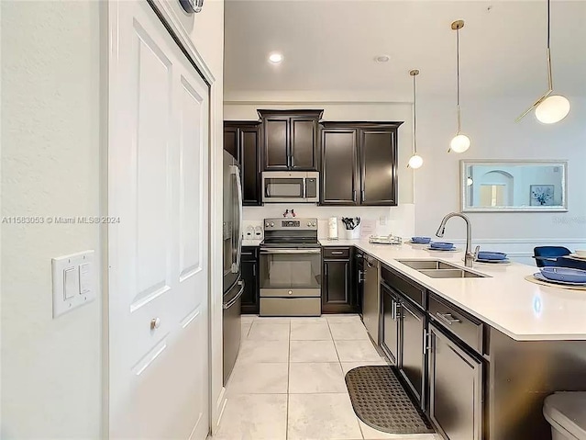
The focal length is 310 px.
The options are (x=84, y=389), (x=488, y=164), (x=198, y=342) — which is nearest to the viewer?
(x=84, y=389)

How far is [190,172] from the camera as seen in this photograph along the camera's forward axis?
1497 mm

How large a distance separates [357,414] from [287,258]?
2.13 m

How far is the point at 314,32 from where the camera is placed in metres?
2.99

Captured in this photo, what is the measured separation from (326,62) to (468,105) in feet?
8.40

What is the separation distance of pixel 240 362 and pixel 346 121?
3245mm

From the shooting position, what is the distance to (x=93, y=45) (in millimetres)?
756

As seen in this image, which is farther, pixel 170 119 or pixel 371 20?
pixel 371 20

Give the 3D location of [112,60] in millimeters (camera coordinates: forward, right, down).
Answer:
(814, -469, -414)

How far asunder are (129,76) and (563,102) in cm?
257

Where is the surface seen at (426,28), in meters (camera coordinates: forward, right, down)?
(2.95, 1.26, -1.80)

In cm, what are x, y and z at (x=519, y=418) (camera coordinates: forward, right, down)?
(127, 92, 80)

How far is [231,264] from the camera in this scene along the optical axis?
2452 millimetres

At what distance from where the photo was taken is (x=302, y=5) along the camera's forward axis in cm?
261

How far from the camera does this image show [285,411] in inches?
81.1

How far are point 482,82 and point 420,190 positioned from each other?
5.30ft

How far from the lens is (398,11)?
2.70 m

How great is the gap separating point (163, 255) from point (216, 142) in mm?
941

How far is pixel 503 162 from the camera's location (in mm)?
4741

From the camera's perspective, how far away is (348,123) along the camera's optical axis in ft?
14.1

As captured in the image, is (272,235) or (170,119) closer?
(170,119)

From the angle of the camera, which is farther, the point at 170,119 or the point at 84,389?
the point at 170,119

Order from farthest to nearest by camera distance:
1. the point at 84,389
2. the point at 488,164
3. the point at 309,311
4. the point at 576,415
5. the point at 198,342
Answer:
the point at 488,164 > the point at 309,311 > the point at 198,342 > the point at 576,415 > the point at 84,389
